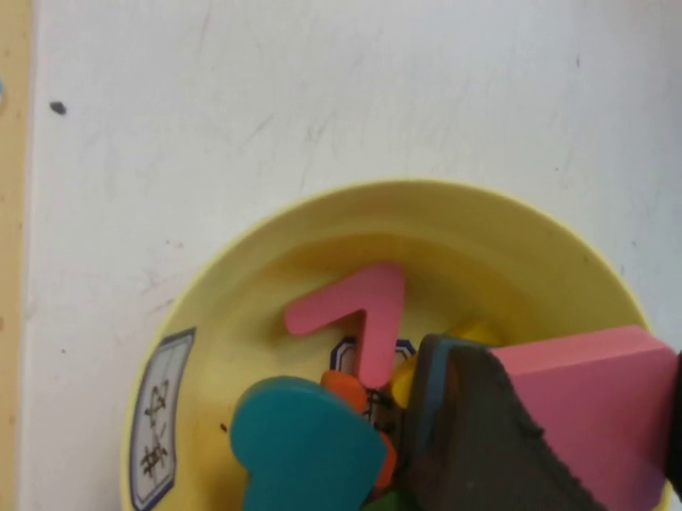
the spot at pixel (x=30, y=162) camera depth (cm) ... 17.0
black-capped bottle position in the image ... black-capped bottle not visible
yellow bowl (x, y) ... (x=449, y=225)
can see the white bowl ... no
